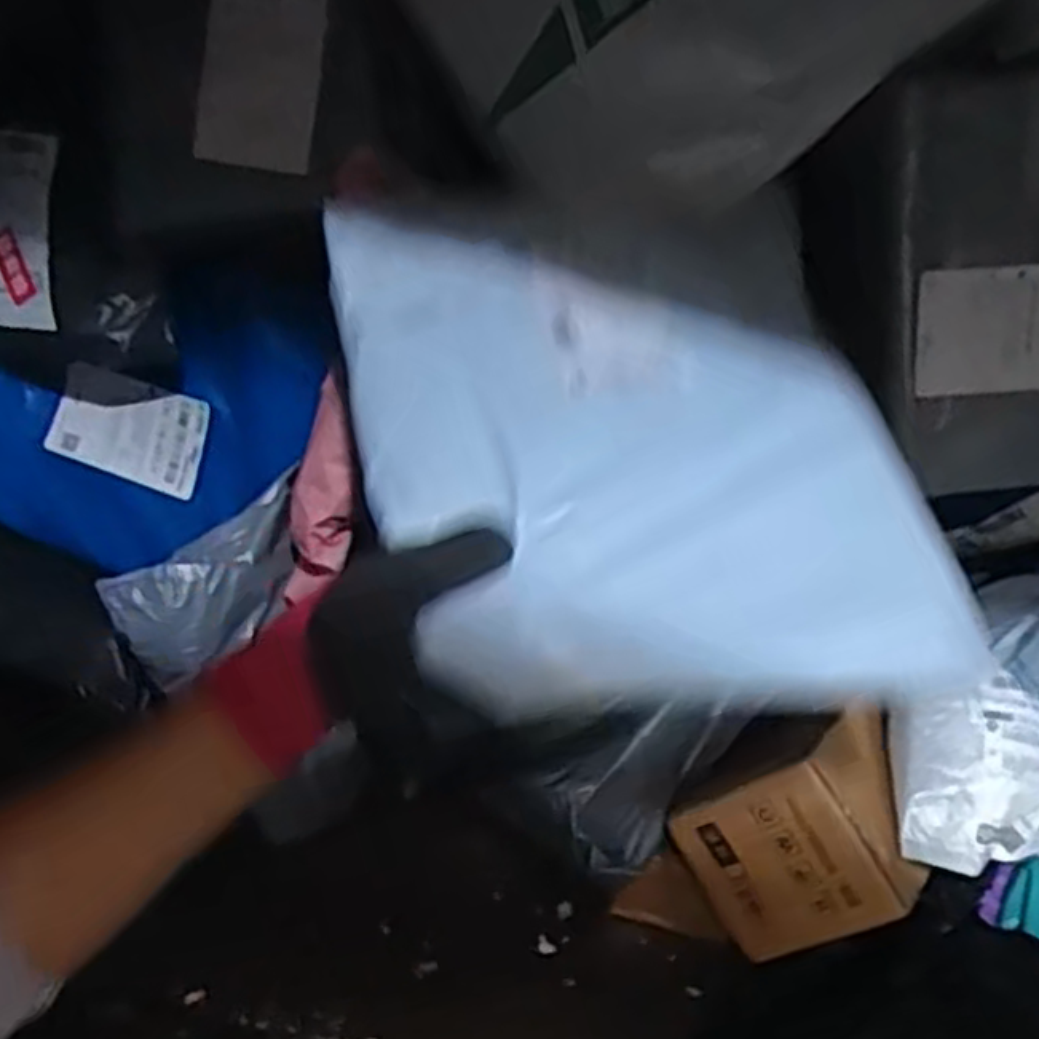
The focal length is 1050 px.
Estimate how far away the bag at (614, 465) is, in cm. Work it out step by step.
Edges: (329, 210), (987, 670)
Real size ≈ 40.3 cm
Size in the image = √((987 − 329)² + (670 − 210)²) = 803 px
Depth = focal length × real size / size in the image = 1050 × 40.3 / 803 = 52.7 cm
